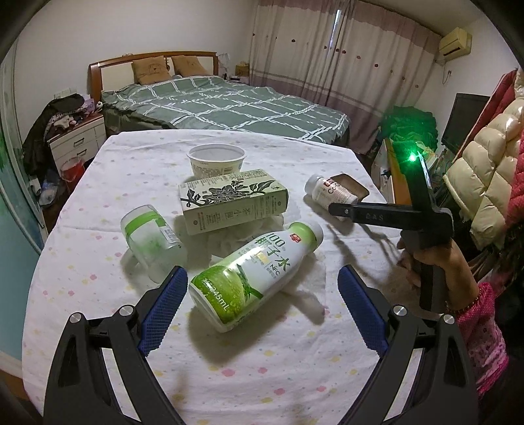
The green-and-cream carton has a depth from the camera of 0.210 m.
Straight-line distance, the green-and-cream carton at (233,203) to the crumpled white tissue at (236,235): 0.044 m.
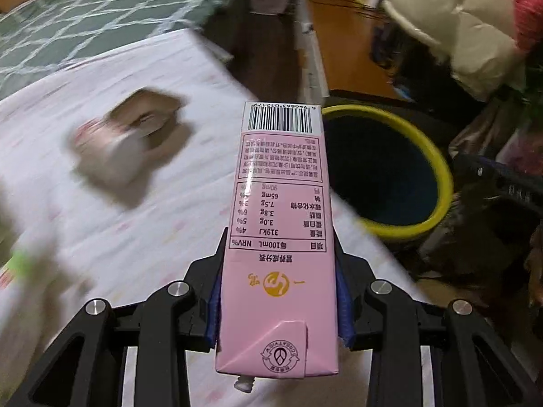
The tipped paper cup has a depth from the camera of 0.205 m.
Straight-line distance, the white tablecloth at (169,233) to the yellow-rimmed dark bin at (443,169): 0.371 m.
